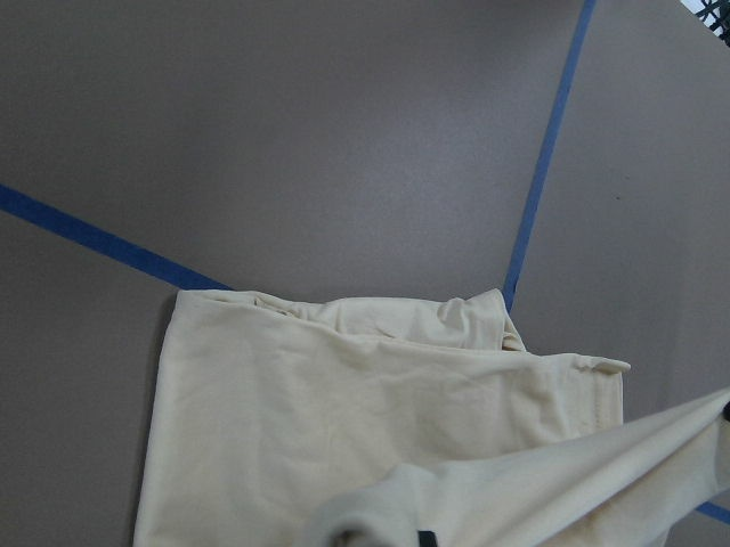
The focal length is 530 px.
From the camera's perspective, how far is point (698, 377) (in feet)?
1.344

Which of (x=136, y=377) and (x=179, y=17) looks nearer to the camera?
(x=136, y=377)

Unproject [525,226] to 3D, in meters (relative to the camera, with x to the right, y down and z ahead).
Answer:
(0.106, -0.034, 0.352)

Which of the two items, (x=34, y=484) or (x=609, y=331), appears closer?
(x=34, y=484)

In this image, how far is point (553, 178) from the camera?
370mm

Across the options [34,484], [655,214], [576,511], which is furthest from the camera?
[655,214]

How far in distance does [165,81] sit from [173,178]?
5.0cm

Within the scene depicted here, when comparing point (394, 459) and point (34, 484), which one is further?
point (394, 459)

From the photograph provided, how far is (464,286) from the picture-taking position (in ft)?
1.065

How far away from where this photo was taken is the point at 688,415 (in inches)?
11.14

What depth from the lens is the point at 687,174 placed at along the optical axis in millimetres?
438

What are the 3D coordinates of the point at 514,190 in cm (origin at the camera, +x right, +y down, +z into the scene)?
(9.9, -5.7, 35.3)

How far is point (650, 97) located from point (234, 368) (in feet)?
1.287

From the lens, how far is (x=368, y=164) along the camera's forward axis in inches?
12.08

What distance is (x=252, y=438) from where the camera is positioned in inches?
9.78

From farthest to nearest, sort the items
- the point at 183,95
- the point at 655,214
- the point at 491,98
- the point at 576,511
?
the point at 655,214 > the point at 491,98 > the point at 183,95 > the point at 576,511

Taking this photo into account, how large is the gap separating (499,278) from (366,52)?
0.160 meters

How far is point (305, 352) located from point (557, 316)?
0.603 ft

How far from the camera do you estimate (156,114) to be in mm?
259

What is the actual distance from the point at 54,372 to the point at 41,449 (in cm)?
3.2

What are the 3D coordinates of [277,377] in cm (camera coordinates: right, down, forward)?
(-4.2, 4.9, 25.5)

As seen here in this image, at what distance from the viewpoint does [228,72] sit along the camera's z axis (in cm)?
27.8

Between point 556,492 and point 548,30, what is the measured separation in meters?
0.318
